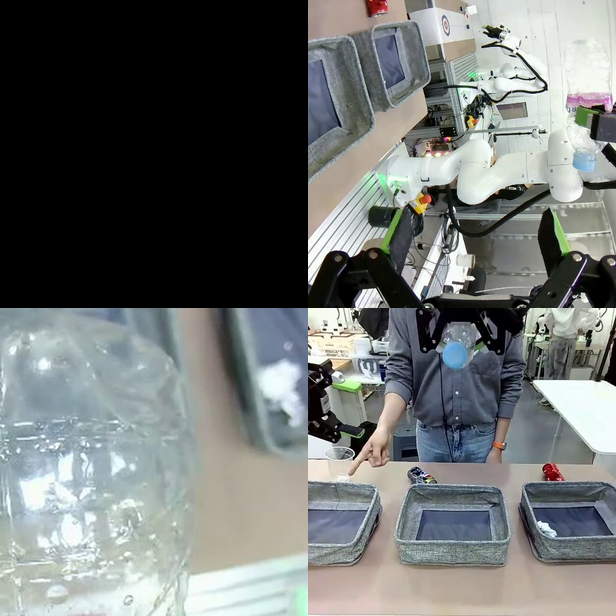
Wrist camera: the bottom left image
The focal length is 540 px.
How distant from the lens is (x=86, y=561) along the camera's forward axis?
0.09m

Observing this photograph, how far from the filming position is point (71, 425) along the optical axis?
0.312 ft

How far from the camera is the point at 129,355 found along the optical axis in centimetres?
10.5

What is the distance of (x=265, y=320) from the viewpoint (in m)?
0.59

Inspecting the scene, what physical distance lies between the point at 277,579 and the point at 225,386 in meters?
0.35

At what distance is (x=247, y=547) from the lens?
25.06 inches

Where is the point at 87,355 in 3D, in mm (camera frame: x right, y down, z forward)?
(-12, -20, 101)

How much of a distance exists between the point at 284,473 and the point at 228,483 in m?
0.07

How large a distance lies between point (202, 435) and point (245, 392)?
0.07 m

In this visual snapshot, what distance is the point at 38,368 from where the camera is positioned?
3.84 inches

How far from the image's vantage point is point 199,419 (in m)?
0.60

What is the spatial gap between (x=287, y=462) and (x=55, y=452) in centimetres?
56.3

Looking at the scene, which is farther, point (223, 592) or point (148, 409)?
point (223, 592)

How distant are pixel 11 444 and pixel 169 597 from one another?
42 millimetres

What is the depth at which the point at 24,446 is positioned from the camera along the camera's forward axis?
0.09 m

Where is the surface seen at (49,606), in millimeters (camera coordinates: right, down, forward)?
(-18, 25, 92)

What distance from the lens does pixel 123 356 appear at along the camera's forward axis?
0.344 ft

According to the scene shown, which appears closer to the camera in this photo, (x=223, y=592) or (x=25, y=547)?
(x=25, y=547)

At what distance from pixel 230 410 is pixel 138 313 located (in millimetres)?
145

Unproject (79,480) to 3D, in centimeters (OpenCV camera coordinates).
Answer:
(-1.2, 0.3, 9.2)
